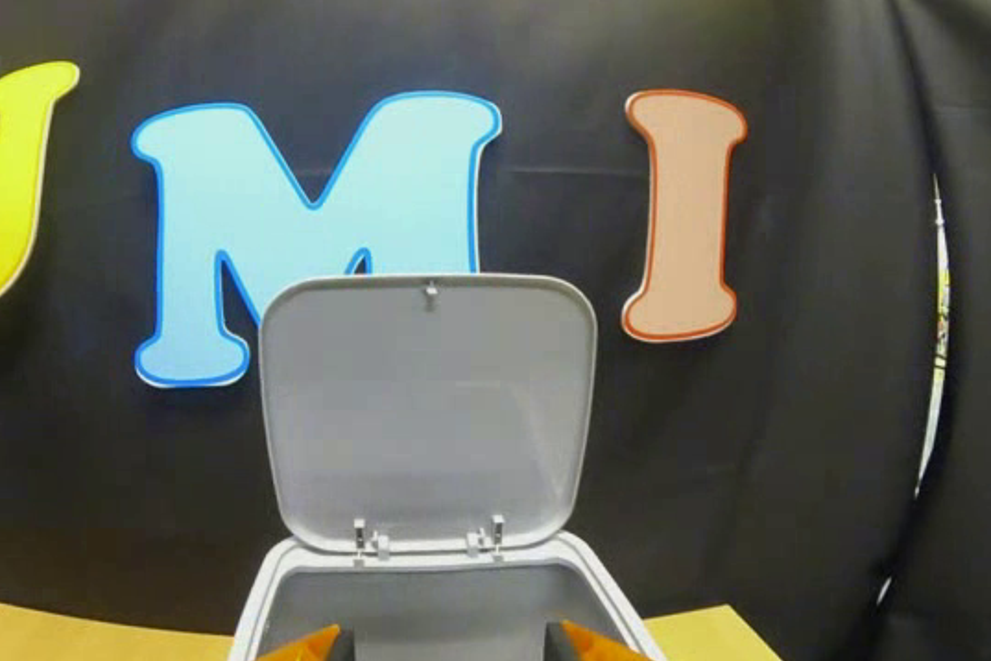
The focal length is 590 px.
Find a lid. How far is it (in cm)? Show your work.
Pixel: (429, 368)
Edge pixels: (264, 412), (587, 412)
Apparent size = 587 - 264 = 323 px
True size ~ 18.8 cm
Depth = focal length * true size / apparent size = 590 * 18.8 / 323 = 34.3 cm
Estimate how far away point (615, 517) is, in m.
0.625
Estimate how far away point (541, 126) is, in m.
0.503
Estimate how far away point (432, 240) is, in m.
0.496
